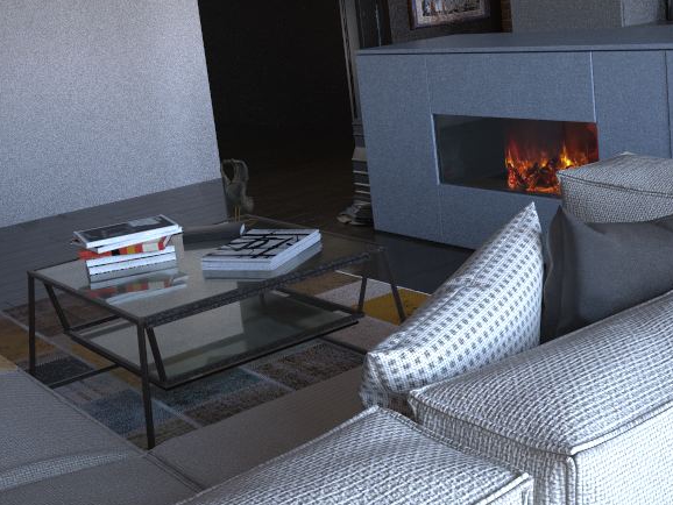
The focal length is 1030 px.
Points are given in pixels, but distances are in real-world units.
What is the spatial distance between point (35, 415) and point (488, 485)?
1254 mm

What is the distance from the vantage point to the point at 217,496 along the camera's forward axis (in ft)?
3.42

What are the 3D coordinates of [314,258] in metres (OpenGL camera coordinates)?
(-0.06, -0.02, -2.84)

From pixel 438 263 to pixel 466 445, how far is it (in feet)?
9.79

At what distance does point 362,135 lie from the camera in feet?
16.2

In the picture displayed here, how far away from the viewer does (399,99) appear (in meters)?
4.38

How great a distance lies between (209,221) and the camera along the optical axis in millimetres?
5422

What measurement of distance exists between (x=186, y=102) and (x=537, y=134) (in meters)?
3.19

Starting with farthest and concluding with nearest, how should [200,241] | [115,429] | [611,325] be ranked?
[200,241]
[115,429]
[611,325]

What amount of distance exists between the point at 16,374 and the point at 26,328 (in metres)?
1.62

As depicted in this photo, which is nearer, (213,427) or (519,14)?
(213,427)

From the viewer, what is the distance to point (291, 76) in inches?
335

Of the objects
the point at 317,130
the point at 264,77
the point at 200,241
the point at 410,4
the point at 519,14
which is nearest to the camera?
the point at 200,241

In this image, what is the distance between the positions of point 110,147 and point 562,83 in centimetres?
339

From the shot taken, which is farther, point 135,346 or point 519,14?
point 519,14

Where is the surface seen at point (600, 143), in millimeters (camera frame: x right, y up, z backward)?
(918, 378, -3539)

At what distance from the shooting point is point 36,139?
596cm

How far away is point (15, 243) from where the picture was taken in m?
5.45

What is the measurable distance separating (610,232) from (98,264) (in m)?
1.81

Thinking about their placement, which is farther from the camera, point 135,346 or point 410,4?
point 410,4

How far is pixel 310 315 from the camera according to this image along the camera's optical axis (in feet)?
10.0

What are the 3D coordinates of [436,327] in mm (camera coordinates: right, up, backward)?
(129, -97, -1342)

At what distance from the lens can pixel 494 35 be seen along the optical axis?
4505 mm
